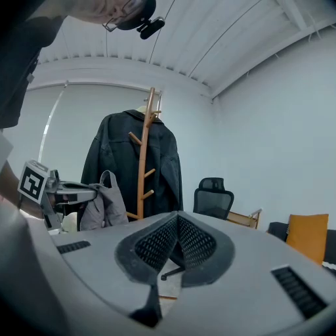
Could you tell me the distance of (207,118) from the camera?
1696mm

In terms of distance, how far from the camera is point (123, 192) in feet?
1.630

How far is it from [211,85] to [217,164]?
1694 millimetres

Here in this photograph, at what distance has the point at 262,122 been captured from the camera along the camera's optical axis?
0.909m

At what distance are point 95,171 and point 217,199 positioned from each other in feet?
3.799

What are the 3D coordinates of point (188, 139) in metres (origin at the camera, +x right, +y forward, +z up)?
(0.320, 1.498, 0.450)

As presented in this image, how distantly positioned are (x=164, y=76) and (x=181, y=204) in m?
2.011

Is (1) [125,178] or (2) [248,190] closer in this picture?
(1) [125,178]

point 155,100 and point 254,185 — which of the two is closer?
point 254,185

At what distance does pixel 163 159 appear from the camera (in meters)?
0.601

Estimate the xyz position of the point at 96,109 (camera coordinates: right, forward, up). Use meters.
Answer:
(-1.229, 1.371, 0.981)

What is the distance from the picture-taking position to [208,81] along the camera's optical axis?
1520 millimetres

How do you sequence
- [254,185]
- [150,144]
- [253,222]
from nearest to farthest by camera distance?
[150,144] < [253,222] < [254,185]

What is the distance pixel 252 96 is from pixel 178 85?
1.277 meters

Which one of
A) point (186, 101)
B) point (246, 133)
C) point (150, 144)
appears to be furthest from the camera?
point (186, 101)

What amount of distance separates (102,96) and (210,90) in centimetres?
212.9

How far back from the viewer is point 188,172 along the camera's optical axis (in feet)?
4.756

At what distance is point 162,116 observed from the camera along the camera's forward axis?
53.80 inches

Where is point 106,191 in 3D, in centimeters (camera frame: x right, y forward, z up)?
(-16.8, 24.9, -6.3)

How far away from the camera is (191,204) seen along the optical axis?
4.669ft

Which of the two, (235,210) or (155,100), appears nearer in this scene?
(235,210)

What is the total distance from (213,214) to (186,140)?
1.102 meters

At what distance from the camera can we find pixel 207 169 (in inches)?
62.36
